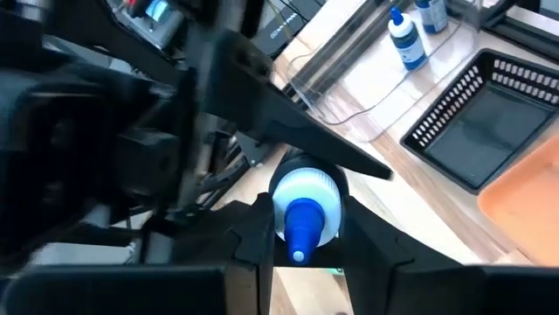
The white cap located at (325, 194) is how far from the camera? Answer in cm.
Close to 10.1 cm.
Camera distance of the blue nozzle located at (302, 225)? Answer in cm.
Close to 9.1 cm.
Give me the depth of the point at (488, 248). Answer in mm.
Depth: 334 mm.
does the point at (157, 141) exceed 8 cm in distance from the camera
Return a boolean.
true
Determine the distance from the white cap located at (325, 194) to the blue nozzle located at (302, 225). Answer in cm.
approx 1.6 cm
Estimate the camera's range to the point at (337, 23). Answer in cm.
58.6 cm or so.
